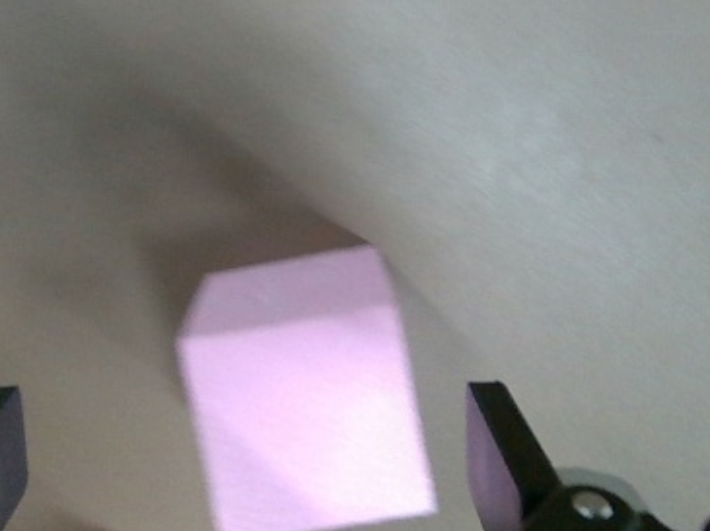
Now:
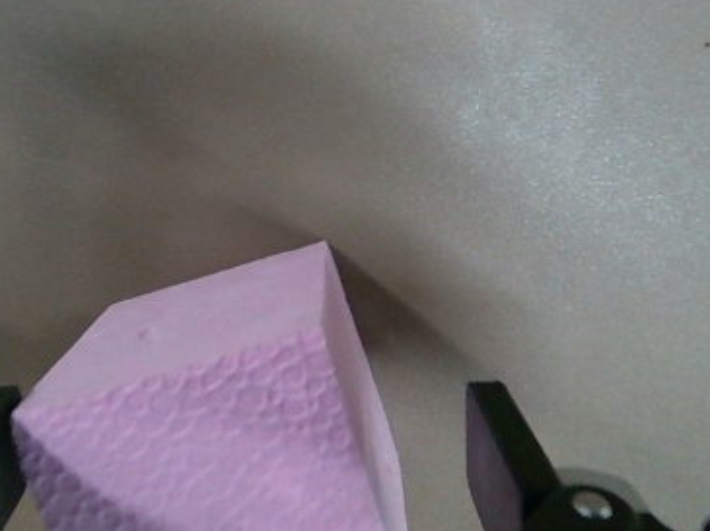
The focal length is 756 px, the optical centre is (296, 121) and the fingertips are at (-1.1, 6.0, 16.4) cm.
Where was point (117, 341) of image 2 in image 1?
[236, 302]
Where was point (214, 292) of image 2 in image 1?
[298, 277]
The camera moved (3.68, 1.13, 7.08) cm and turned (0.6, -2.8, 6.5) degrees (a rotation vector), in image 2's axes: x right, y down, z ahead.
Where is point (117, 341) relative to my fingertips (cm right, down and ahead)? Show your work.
In image 1: (236, 302)
Lens distortion: small
With the camera's turn undone = (236, 302) rotated by (-0.6, 2.8, -6.5) degrees = (294, 314)
Disparity in x = 294 - 117 = 177 px
Pixels from centre = 294 - 296 = -2 px
Depth = (focal length * move right - pixels from centre * move ahead) / disparity = (756 * 3.68 - (-2) * 7.08) / 177 = (2782.08 - (-14.16)) / 177 = 2796.24 / 177 = 15.8 cm
Right of the camera = (x - centre x) * depth / focal length = (117 - 296) * 15.8 / 756 = -3.7 cm
Down from the camera = (y - centre y) * depth / focal length = (341 - 121) * 15.8 / 756 = 4.6 cm
Offset = (right, down, depth) - fingertips = (-3.7, 4.6, 15.8) - (-1.1, 6.0, 16.4) = (-2.6, -1.4, -0.6) cm
If I closed now, would that point be between the fingertips? maybe
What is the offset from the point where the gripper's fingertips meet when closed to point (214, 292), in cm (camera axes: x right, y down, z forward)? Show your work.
In image 1: (298, 277)
Lens distortion: small
With the camera's turn undone = (298, 277) rotated by (-0.6, 2.8, -6.5) degrees = (353, 282)
Disparity in x = 353 - 214 = 139 px
Pixels from centre = 353 - 296 = 57 px
Depth = (focal length * move right - pixels from centre * move ahead) / disparity = (756 * 3.68 - 57 * 7.08) / 139 = (2782.08 - 403.56) / 139 = 2378.52 / 139 = 17.1 cm
Right of the camera = (x - centre x) * depth / focal length = (214 - 296) * 17.1 / 756 = -1.9 cm
Down from the camera = (y - centre y) * depth / focal length = (292 - 121) * 17.1 / 756 = 3.9 cm
Offset = (right, down, depth) - fingertips = (-1.9, 3.9, 17.1) - (-1.1, 6.0, 16.4) = (-0.8, -2.1, 0.7) cm
If I closed now, would that point be between the fingertips? no
